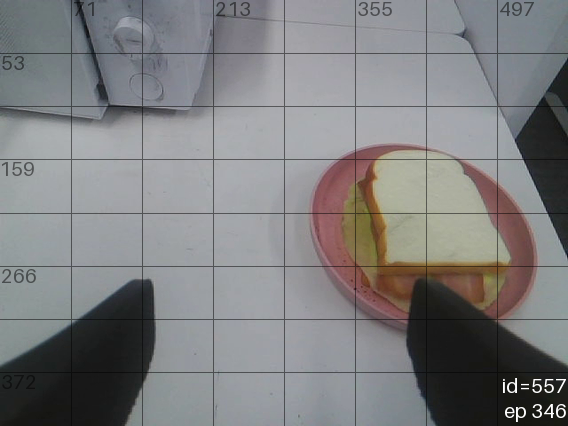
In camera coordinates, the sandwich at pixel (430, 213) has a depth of 39.6 cm.
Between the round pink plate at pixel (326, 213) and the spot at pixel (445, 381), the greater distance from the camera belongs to the round pink plate at pixel (326, 213).
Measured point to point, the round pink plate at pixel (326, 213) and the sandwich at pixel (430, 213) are 9.8 cm apart.
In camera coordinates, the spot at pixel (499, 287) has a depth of 39.1 cm.
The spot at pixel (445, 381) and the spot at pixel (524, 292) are 32.6 cm apart.
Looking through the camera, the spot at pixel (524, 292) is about 37.7 cm away.
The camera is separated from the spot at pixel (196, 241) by 42.3 cm.
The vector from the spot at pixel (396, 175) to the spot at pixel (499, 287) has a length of 13.2 cm.
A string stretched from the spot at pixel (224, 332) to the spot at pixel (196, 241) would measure 9.6 cm.
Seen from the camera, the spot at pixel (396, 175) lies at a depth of 42.4 cm.
